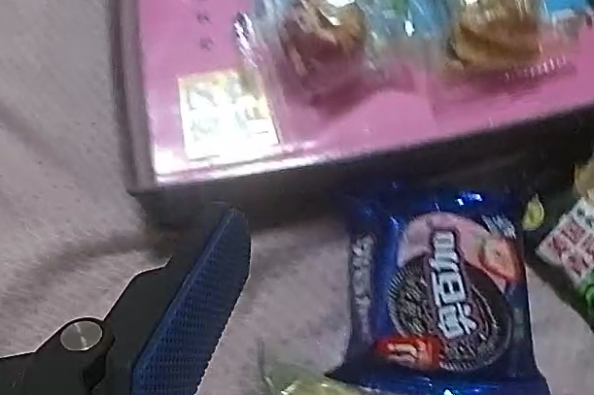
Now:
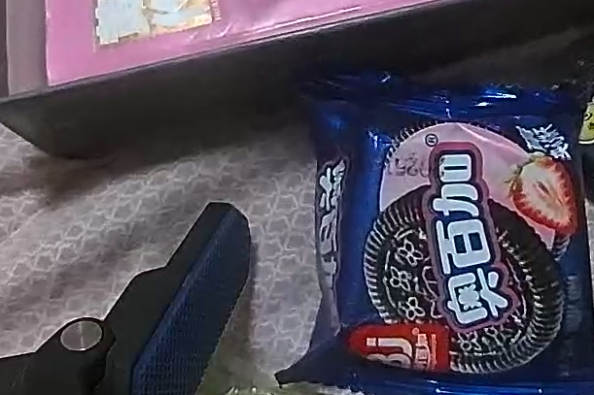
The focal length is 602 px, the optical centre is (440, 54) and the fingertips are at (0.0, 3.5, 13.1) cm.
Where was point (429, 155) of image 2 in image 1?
[427, 233]
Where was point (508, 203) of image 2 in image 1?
[476, 263]
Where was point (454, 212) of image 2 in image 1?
[443, 268]
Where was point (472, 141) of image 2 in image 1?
[454, 224]
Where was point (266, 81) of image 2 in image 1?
[317, 185]
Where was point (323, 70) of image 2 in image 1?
[356, 180]
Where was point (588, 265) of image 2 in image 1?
[527, 304]
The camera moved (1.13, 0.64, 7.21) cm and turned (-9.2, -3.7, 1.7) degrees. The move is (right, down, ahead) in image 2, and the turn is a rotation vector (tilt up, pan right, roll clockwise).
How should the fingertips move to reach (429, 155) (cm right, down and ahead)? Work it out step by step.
Match in image 1: (427, 233)
Lens distortion: small
Corrected for the turn = (427, 233) rotated by (9.2, 3.7, -1.7) degrees = (469, 132)
Disparity in x = 469 - 429 = 40 px
Pixels from centre = 469 - 440 = 29 px
Depth = (focal length * move right - pixels from centre * move ahead) / disparity = (602 * 1.13 - 29 * 7.21) / 40 = (680.26 - 209.09) / 40 = 471.17 / 40 = 11.8 cm
Right of the camera = (x - centre x) * depth / focal length = (429 - 440) * 11.8 / 602 = -0.2 cm
Down from the camera = (y - centre y) * depth / focal length = (155 - 54) * 11.8 / 602 = 2.0 cm
Offset = (right, down, depth) - fingertips = (-0.2, 2.0, 11.8) - (0.0, 3.5, 13.1) = (-0.2, -1.5, -1.3) cm
Would the fingertips close on that exact spot? maybe
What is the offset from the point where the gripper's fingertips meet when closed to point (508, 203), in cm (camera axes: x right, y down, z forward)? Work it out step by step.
Match in image 1: (476, 263)
Lens distortion: too large to triangulate
Depth ≈ 11.2 cm
Right of the camera = (x - centre x) * depth / focal length = (508 - 440) * 11.2 / 602 = 1.3 cm
Down from the camera = (y - centre y) * depth / focal length = (203 - 54) * 11.2 / 602 = 2.8 cm
Offset = (right, down, depth) - fingertips = (1.3, 2.8, 11.2) - (0.0, 3.5, 13.1) = (1.3, -0.7, -1.9) cm
Would the fingertips close on that exact spot? maybe
